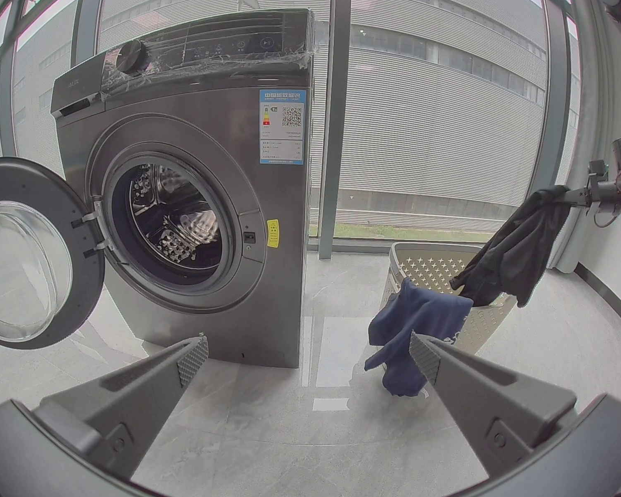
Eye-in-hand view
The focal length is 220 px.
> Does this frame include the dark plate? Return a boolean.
False
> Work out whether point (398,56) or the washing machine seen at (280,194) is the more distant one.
Point (398,56)
